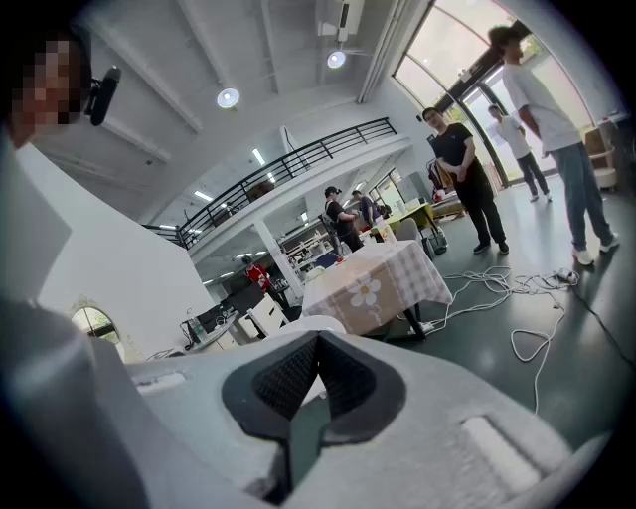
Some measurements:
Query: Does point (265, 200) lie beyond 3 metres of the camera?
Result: yep
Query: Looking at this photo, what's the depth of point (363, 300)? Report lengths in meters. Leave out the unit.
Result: 0.70
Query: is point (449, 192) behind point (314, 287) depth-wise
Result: yep
